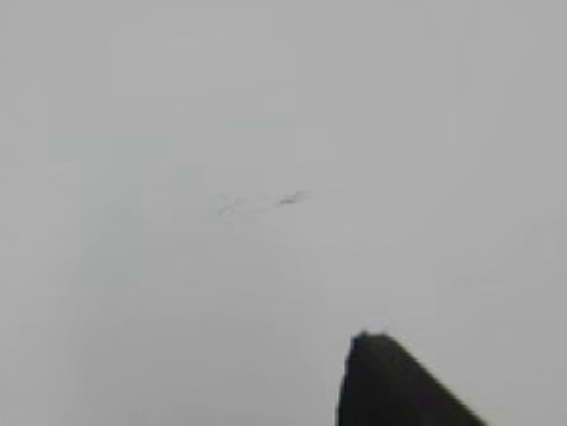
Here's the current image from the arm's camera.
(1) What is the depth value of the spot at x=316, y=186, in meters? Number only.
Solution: 0.406
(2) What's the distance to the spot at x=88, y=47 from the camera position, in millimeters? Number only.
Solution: 430
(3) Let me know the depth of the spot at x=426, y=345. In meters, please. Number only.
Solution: 0.373
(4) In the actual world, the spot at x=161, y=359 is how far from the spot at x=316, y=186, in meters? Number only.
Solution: 0.103
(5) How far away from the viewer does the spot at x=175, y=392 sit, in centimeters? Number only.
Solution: 34.8
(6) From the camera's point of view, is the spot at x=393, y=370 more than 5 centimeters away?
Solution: Yep.
